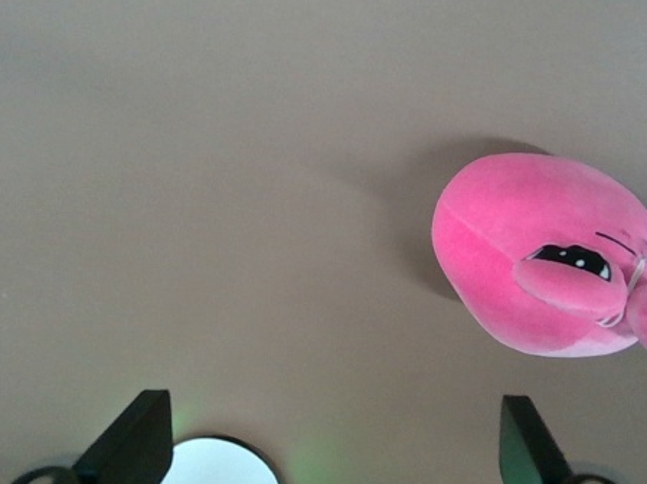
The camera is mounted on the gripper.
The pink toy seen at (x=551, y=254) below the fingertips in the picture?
no

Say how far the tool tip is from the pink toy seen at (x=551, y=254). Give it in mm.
205

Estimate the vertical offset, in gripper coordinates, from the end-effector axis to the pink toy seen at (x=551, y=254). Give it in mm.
up 26

